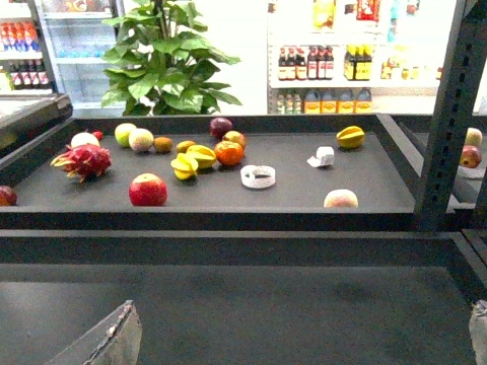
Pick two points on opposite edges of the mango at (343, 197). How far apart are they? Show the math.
Physical span ≈ 7.4 cm
Edge pixels: (324, 199), (356, 197)
Apparent span = √((356 − 324)² + (199 − 197)²) = 32 px
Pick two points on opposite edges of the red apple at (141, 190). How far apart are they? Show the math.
Physical span ≈ 9.4 cm
Edge pixels: (128, 190), (166, 190)
Apparent span = 166 − 128 = 38 px
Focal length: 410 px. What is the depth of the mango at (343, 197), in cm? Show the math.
Depth = focal length × physical span / apparent span = 410 × 7.4 / 32 = 94.8 cm
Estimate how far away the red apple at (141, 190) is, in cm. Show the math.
Depth = focal length × physical span / apparent span = 410 × 9.4 / 38 = 101.4 cm
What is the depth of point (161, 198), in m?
1.024
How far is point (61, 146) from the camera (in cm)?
140.5
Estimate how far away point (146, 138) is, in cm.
134.4
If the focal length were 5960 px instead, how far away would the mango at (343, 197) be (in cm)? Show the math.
Depth = focal length × physical span / apparent span = 5960 × 7.4 / 32 = 1378.2 cm
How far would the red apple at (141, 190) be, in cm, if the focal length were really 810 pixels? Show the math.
Depth = focal length × physical span / apparent span = 810 × 9.4 / 38 = 200.4 cm
